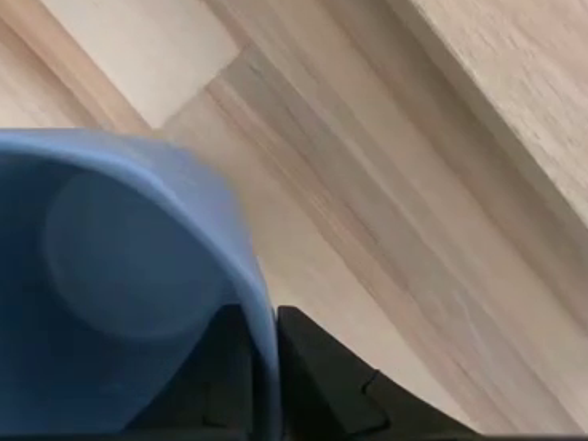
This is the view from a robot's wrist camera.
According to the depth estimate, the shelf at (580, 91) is 0.144 m from the camera.
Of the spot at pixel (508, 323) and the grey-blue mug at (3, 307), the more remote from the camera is the spot at pixel (508, 323).
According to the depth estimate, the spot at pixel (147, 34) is 0.178 m from the camera.
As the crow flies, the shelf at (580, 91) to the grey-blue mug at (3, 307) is 0.163 m.
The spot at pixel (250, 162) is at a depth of 0.183 m.
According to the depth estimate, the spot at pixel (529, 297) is 0.193 m from the camera.
